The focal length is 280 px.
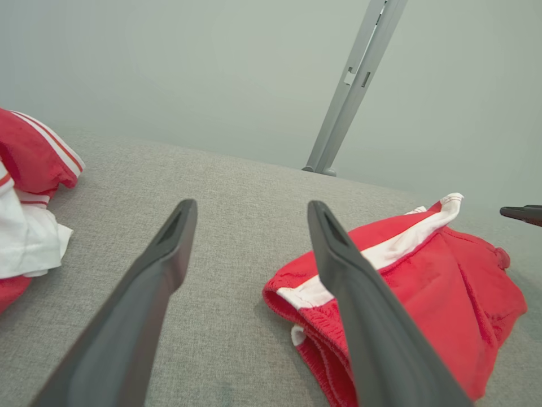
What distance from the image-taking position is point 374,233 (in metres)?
0.300

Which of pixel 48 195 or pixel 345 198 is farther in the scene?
pixel 345 198

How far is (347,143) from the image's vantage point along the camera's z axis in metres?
0.754

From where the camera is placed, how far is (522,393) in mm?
230

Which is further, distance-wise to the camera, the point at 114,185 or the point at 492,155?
the point at 492,155

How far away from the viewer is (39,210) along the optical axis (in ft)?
0.592

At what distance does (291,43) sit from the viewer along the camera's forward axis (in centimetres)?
58.9

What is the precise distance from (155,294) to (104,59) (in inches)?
27.32

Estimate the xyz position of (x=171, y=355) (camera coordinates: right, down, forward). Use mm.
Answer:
(-64, 98, 173)

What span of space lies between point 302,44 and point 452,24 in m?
0.320

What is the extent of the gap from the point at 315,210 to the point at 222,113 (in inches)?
24.40

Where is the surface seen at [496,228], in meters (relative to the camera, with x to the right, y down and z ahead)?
(0.362, 0.040, 0.476)

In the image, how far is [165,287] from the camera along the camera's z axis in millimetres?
74

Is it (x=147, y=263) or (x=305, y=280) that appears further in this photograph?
(x=305, y=280)

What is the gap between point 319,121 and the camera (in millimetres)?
702

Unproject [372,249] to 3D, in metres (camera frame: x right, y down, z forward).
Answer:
(0.096, 0.044, 0.276)

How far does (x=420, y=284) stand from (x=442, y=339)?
4.9 cm

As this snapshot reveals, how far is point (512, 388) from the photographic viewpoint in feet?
0.756

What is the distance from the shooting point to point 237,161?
42.1cm

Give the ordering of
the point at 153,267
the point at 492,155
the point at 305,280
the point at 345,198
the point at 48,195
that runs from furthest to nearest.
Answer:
the point at 492,155 → the point at 345,198 → the point at 48,195 → the point at 305,280 → the point at 153,267

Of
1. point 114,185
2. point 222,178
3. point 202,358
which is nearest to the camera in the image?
point 202,358

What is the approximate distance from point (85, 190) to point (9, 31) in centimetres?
57.3

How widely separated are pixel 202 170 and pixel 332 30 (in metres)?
0.452
